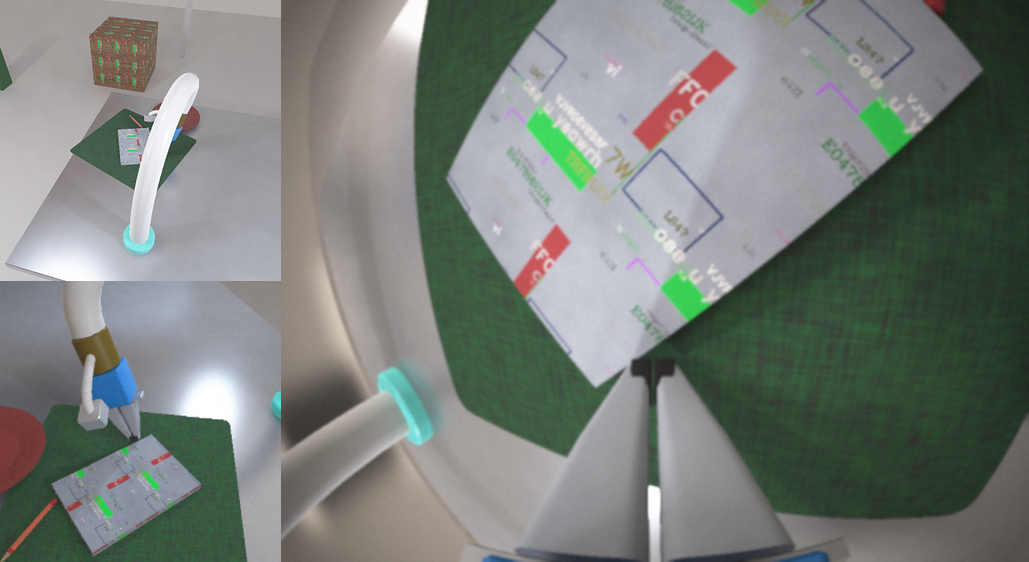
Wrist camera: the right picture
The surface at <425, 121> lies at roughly 6 in from the camera.
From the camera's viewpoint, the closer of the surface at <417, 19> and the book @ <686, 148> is the book @ <686, 148>.
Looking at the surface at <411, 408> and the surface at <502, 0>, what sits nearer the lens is the surface at <502, 0>.
